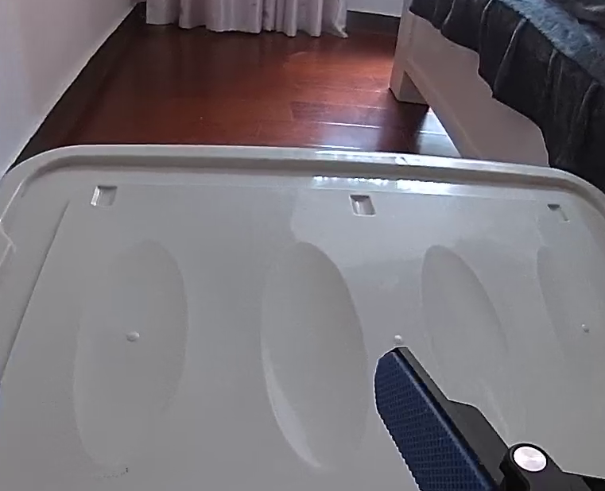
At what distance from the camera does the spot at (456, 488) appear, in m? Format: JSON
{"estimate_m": 0.078}

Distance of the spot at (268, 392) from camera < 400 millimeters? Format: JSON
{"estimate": true}

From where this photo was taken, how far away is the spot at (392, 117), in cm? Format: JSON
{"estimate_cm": 140.4}

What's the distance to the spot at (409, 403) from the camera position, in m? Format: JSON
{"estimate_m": 0.098}

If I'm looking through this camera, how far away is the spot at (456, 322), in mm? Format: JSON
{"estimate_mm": 345}

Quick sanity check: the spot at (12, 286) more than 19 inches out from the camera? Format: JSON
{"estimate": false}

